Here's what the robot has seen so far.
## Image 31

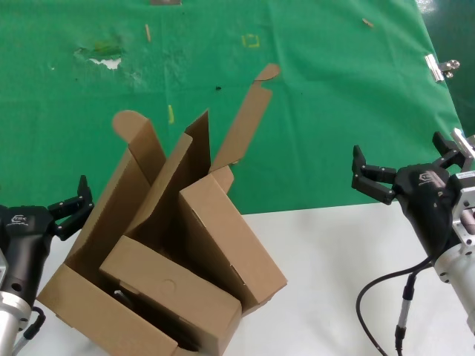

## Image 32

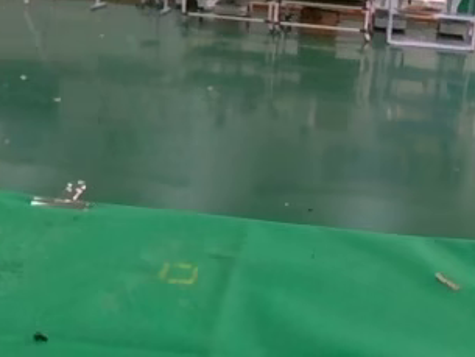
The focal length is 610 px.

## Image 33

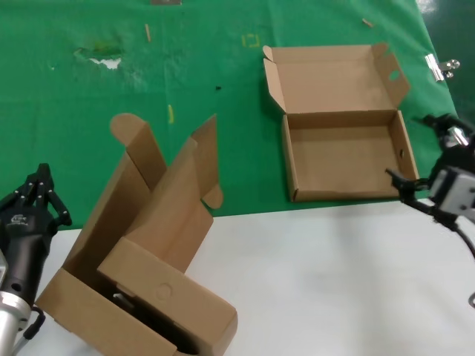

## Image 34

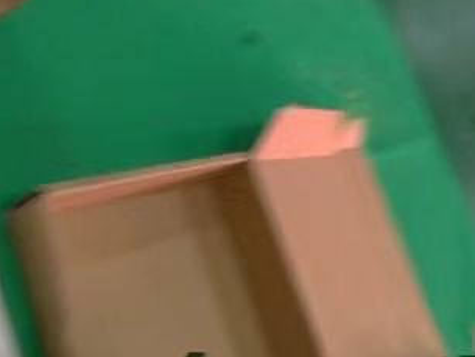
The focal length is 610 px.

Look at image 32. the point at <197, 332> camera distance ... 0.579 m
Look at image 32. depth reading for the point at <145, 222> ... 0.787 m
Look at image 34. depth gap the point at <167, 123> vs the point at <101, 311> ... 0.101 m
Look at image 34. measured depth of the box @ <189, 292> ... 0.457 m
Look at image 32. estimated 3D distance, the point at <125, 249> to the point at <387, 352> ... 0.322 m
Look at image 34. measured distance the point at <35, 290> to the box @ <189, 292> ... 0.114 m
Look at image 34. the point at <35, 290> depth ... 0.383 m
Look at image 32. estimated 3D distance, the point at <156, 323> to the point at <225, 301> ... 0.073 m
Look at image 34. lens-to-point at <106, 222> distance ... 0.432 m
